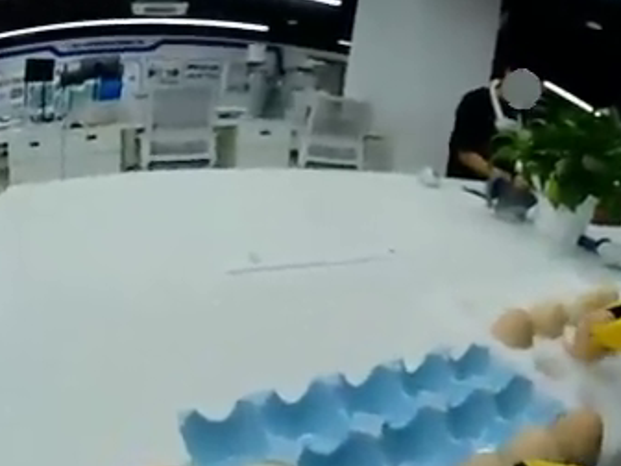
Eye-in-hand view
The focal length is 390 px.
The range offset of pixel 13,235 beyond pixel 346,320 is 4.9 inches.
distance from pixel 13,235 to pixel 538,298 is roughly 29.4 inches
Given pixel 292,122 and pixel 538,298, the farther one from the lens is pixel 292,122.
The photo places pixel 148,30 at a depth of 225.4 inches.
